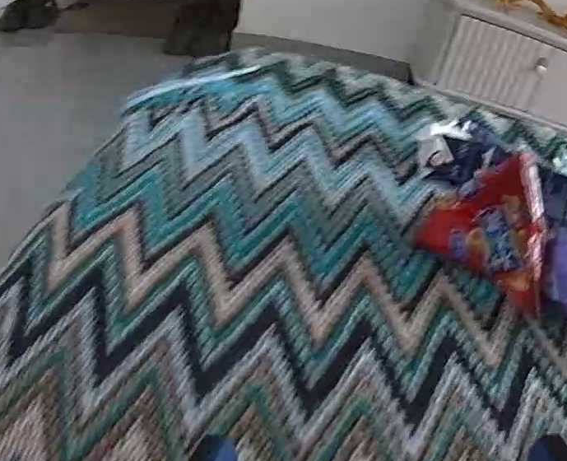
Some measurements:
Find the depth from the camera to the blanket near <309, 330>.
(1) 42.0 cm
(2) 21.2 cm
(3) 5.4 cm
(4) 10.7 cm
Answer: 2
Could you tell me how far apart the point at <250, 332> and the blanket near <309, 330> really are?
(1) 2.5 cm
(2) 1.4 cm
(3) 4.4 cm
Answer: 1
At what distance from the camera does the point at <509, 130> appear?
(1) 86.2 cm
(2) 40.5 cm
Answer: 2
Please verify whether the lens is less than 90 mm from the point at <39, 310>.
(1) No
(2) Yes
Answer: 1
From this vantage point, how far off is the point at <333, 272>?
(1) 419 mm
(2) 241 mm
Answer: 2
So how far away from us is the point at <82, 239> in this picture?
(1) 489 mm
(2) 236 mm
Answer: 2
